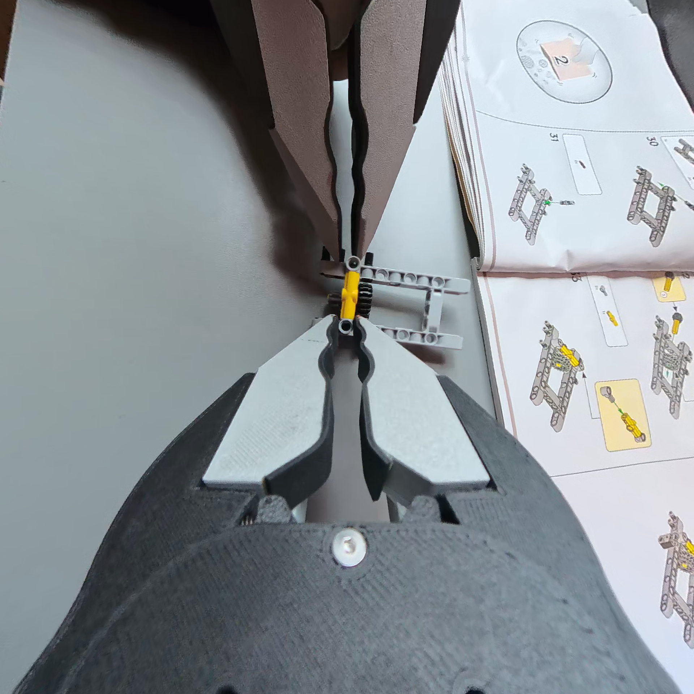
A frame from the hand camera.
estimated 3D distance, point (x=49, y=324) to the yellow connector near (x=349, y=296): 157 millimetres
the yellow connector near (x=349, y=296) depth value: 148 millimetres
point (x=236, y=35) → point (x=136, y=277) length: 121 millimetres
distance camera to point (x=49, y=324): 151 millimetres
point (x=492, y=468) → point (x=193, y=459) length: 70 millimetres
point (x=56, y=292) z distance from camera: 155 millimetres
